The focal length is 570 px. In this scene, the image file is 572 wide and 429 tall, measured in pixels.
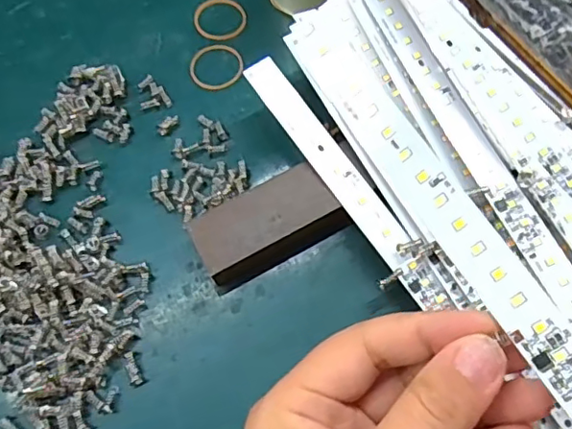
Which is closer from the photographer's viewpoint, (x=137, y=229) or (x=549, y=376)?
(x=549, y=376)

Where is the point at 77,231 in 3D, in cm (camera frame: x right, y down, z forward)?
(-10.9, 0.9, 30.1)

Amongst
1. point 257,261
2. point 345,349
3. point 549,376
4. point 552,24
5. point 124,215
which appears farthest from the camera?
point 124,215

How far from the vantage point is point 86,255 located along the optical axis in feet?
0.963

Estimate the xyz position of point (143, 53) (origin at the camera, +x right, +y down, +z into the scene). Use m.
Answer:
(-0.086, -0.098, 0.346)

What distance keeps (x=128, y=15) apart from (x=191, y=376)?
0.742 ft

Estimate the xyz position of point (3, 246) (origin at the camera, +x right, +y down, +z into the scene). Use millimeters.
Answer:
(-144, 16, 295)

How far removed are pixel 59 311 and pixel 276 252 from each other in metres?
0.109

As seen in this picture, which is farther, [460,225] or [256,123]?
[256,123]

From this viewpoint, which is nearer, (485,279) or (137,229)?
(485,279)

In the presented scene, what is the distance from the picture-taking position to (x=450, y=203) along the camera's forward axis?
0.615 ft

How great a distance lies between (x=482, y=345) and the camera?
0.568 feet

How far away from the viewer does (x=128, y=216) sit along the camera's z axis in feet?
1.006

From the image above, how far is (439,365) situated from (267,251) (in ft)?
0.401

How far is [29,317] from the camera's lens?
28.2 cm

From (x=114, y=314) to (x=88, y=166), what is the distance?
0.086 meters

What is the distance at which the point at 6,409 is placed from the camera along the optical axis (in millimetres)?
273

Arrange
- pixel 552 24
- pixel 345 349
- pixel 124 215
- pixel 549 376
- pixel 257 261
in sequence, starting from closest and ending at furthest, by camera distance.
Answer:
pixel 552 24 → pixel 549 376 → pixel 345 349 → pixel 257 261 → pixel 124 215

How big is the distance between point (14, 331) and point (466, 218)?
0.726 ft

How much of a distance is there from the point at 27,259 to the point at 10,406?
6.9cm

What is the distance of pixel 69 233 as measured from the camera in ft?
0.990

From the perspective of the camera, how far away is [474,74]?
0.291 meters

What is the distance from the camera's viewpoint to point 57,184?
1.023 feet
